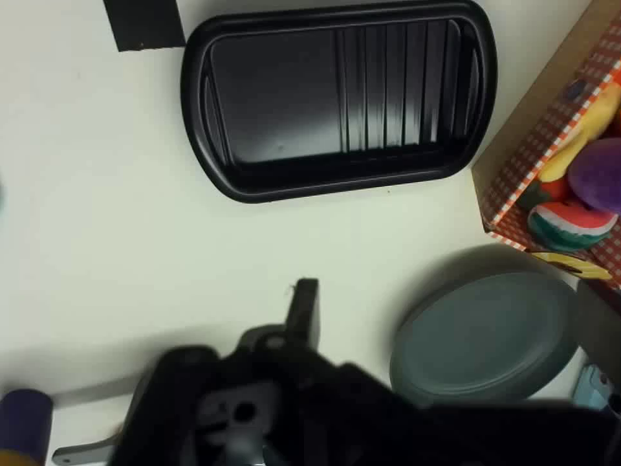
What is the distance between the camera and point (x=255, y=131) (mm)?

About 423 mm

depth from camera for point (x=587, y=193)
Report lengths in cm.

About 41.5 cm

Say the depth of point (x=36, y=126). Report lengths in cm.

About 40.2 cm

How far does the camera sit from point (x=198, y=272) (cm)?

About 50.0 cm

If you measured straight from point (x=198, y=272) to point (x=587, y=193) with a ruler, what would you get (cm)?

About 38.5 cm

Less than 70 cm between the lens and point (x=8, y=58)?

Yes

